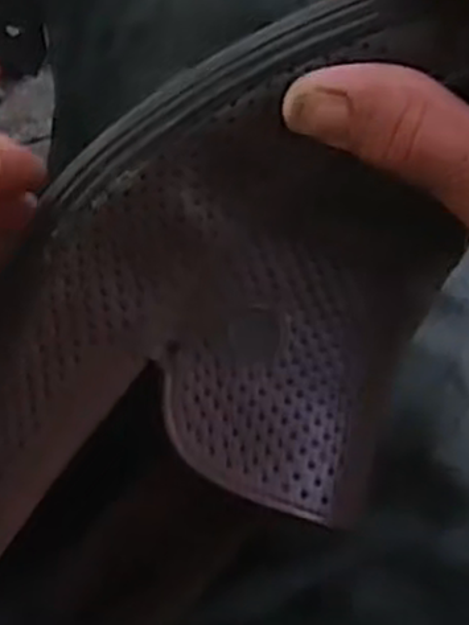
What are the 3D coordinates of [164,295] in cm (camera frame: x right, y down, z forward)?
(-1.9, -0.5, 27.0)

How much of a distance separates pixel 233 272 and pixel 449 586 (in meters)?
0.136

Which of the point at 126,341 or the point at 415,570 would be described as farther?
the point at 415,570

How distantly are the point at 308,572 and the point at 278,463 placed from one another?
0.065m

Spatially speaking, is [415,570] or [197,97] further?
[415,570]

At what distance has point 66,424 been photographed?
0.885 ft

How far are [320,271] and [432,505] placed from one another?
9.7 centimetres

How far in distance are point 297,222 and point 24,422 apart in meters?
0.093

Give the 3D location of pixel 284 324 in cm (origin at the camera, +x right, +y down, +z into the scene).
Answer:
(1.4, 0.3, 28.0)

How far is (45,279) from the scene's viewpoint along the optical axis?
0.873ft

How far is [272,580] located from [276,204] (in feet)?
0.419

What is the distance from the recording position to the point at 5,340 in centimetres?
27.3

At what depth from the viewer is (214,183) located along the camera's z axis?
25.8cm

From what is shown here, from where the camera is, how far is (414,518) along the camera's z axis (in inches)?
13.00

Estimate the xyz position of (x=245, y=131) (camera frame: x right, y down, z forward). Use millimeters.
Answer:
(3, -47, 253)

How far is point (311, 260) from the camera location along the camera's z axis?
279 millimetres

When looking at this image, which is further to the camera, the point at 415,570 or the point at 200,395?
the point at 415,570

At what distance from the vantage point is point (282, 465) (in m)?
0.275

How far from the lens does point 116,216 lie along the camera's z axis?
0.853ft

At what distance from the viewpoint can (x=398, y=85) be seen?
233 mm

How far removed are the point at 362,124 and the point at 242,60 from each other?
0.038m
